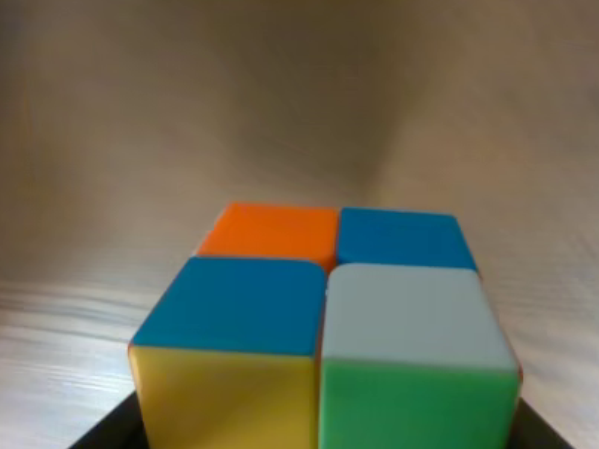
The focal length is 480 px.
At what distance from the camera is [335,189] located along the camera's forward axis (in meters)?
0.178

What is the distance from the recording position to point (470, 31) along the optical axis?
14.6 centimetres

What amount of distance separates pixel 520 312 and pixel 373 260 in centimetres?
10.0

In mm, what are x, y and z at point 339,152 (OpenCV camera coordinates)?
(15, -26, 173)

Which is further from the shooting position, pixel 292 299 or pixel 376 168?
pixel 376 168

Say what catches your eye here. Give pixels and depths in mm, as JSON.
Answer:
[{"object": "multicoloured puzzle cube", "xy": [324, 347], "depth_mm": 65}]

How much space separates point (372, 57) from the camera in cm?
16.0

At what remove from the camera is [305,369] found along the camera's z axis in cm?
6.4

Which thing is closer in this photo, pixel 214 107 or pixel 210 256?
pixel 210 256

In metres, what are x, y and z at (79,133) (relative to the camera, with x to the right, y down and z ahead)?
(-0.103, -0.043, 0.224)

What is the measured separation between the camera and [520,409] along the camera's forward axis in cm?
7.1

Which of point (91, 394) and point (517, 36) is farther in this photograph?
point (91, 394)

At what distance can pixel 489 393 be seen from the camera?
6.2cm

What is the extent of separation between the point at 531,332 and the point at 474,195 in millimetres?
50

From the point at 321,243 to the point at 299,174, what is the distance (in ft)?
0.305

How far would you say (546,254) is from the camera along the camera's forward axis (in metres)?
0.153

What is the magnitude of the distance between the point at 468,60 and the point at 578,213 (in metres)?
0.058

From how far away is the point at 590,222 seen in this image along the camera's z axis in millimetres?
145
